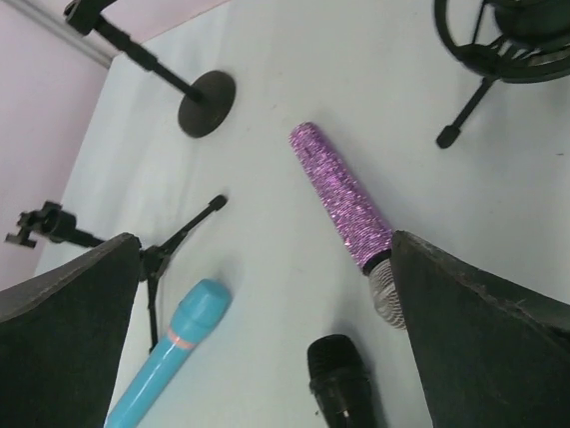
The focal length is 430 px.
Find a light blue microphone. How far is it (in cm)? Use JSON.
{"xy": [203, 307], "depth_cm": 44.7}
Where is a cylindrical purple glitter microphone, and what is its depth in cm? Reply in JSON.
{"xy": [361, 227], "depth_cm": 36.4}
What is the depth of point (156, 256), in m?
0.545
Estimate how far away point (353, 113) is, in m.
0.468
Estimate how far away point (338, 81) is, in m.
0.501
